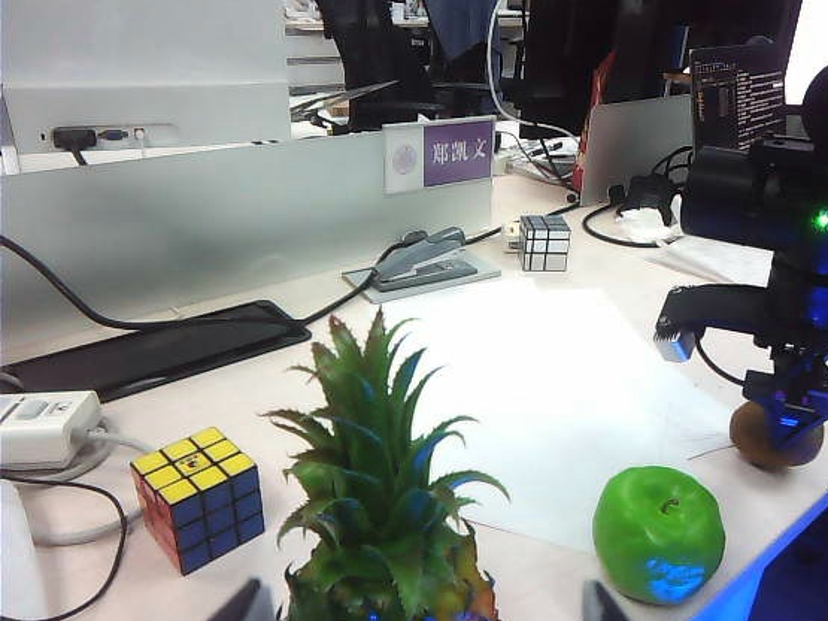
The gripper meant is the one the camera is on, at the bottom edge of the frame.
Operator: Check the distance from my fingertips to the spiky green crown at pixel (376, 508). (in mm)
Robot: 181mm
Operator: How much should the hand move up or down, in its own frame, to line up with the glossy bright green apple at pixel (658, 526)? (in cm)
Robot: 22.3cm down
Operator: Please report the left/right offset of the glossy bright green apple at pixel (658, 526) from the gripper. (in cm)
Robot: 10.7cm right
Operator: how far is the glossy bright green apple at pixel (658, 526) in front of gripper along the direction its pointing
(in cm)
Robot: 22.9cm
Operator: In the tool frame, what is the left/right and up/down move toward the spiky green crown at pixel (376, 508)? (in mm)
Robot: 37mm left; 116mm down
